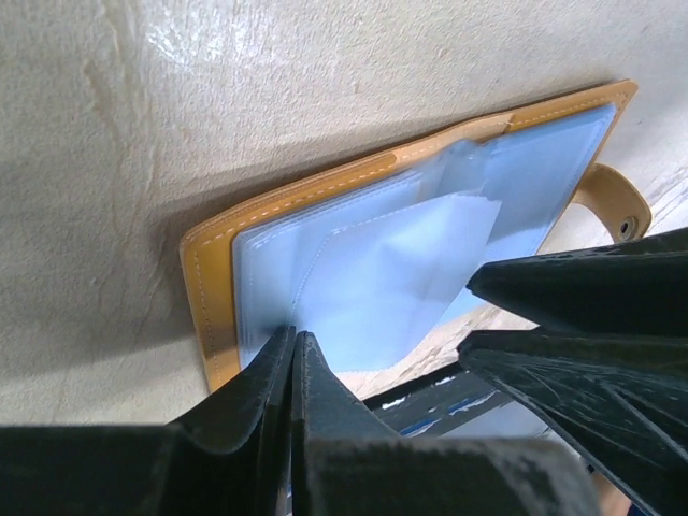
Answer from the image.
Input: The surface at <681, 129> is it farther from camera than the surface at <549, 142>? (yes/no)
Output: Yes
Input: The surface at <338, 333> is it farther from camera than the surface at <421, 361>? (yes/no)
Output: No
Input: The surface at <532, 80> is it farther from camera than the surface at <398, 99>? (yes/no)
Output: Yes
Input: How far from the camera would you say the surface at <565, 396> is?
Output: About 13.2 cm
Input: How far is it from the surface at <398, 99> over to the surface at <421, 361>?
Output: About 18.4 cm
